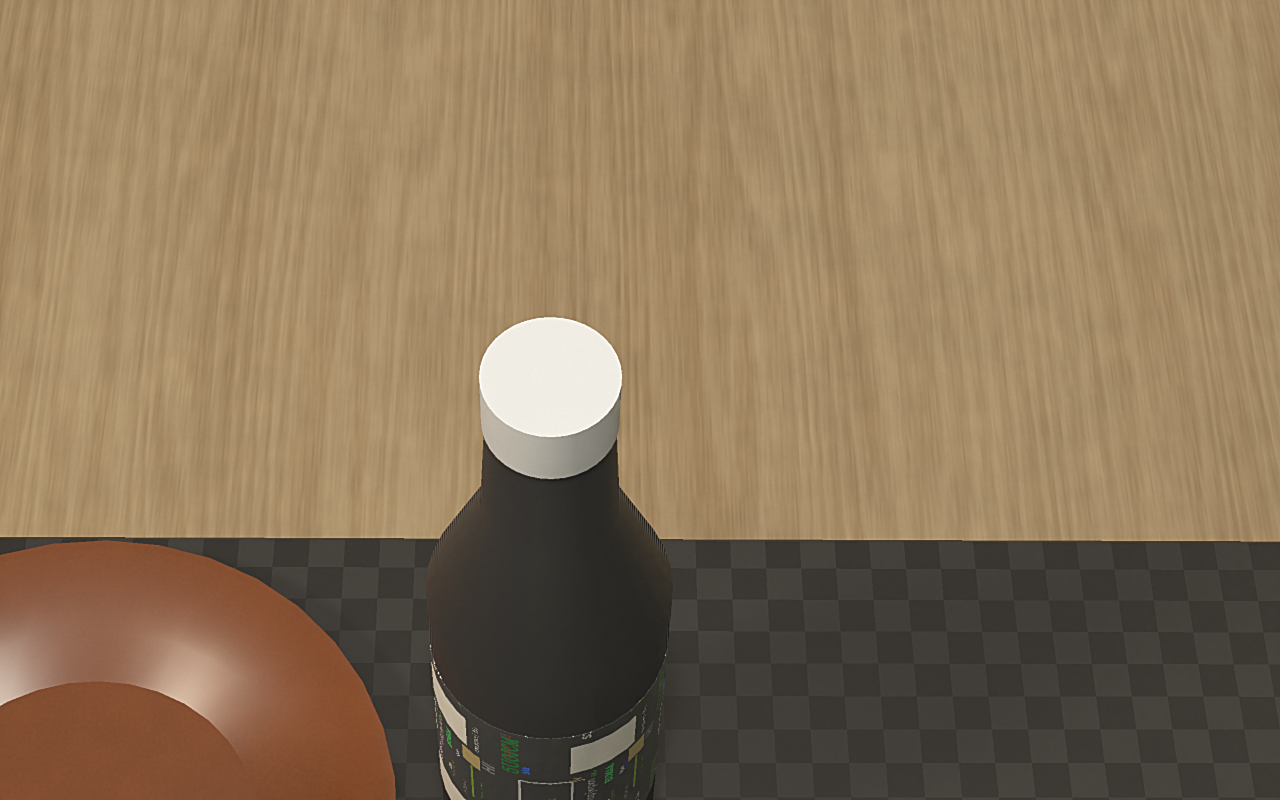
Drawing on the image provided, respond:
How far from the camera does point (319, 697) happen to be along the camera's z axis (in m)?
0.703

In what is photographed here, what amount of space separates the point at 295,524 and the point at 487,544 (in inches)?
48.58

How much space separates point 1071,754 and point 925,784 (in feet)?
0.149

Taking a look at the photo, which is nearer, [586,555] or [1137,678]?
[586,555]

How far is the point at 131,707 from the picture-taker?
0.711 meters

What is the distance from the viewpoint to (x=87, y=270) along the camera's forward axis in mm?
1878

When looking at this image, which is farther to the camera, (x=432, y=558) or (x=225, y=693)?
(x=225, y=693)

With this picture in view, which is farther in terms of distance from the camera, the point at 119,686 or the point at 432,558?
the point at 119,686

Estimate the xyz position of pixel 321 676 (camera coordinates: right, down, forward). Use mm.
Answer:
(-93, 81, 705)

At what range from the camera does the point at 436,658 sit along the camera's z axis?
1.945 ft

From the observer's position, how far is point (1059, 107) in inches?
78.72

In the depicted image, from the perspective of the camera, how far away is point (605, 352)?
0.512 meters

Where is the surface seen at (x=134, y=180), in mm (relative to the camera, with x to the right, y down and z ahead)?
(-403, -175, 1927)

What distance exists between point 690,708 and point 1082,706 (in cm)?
11.8

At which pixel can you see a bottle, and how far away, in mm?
[549, 588], 549 mm

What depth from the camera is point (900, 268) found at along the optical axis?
1.906 m

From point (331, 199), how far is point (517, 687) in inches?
54.72

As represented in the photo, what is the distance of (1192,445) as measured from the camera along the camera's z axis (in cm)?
182.6
